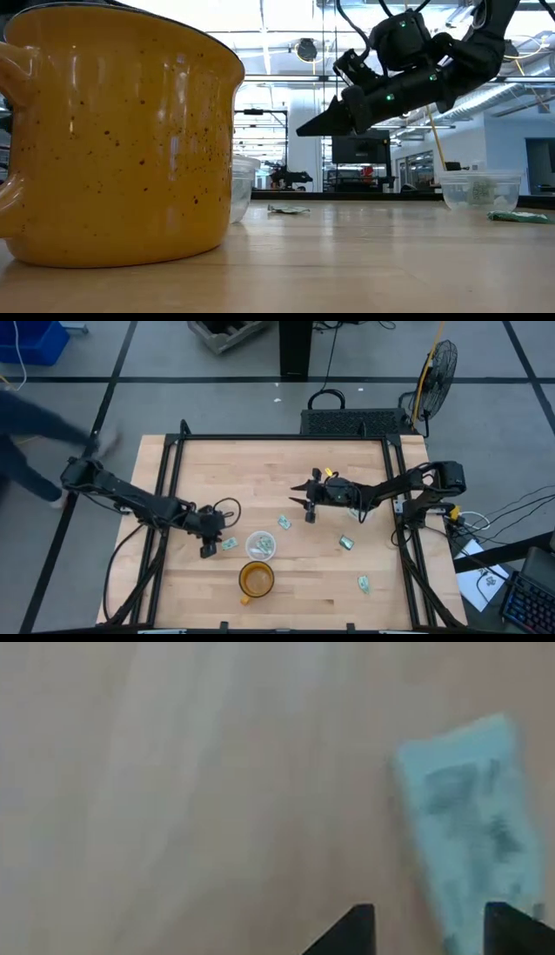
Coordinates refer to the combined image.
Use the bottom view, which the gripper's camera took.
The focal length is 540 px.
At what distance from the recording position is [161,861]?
5.43 inches

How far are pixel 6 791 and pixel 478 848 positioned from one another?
11.7 centimetres

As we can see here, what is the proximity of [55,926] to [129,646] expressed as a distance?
71mm

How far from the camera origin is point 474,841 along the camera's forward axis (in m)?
0.137

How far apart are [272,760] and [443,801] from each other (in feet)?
0.152

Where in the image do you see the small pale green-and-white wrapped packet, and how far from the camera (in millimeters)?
[474,831], 137 millimeters

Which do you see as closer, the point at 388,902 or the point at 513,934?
the point at 513,934

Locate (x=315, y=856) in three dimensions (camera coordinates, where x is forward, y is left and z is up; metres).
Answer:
(0.139, -0.010, -0.015)

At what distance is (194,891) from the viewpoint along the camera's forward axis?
137 mm

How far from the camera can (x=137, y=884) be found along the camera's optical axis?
137 millimetres

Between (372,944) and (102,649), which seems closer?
(372,944)

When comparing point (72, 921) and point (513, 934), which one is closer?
point (513, 934)

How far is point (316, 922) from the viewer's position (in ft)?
0.446

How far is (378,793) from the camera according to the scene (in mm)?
141

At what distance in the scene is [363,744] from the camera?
0.470 feet

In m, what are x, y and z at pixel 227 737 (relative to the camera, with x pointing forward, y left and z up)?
(0.143, 0.012, 0.015)

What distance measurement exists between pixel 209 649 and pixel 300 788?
4.3 cm

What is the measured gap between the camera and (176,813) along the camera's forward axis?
0.140 meters
